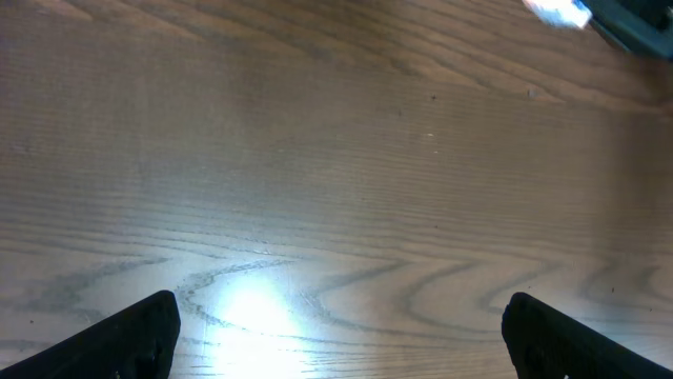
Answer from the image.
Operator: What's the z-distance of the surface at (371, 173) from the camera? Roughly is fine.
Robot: 32cm
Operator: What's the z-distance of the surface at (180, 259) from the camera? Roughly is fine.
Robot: 29cm
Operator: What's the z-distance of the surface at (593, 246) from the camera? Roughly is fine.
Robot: 40cm
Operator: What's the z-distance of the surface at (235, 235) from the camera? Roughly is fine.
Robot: 30cm
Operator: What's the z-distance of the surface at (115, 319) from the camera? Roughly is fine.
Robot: 8cm
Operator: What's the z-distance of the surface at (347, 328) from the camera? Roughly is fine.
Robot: 33cm
